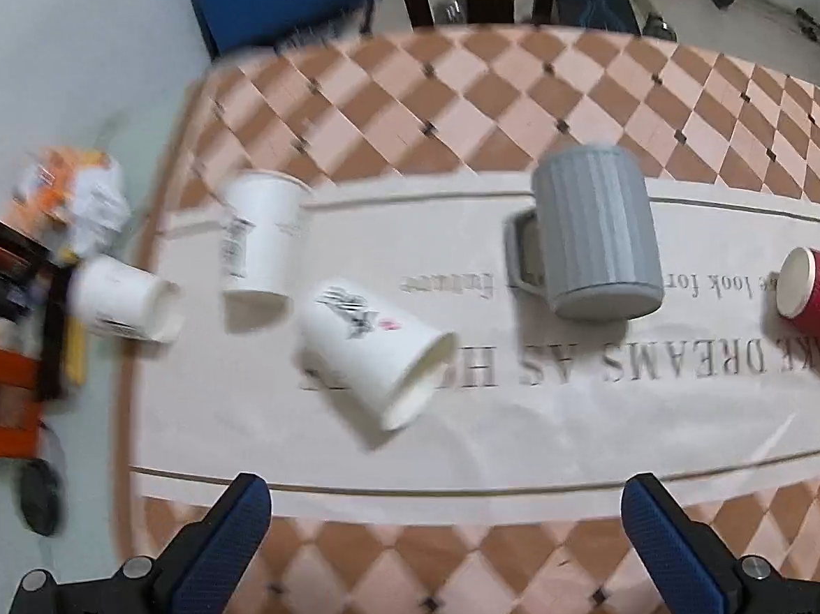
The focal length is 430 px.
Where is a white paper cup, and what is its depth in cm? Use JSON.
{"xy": [361, 342], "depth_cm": 24.4}
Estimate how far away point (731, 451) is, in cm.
26.8
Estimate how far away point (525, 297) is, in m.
0.306
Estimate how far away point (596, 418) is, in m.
0.284
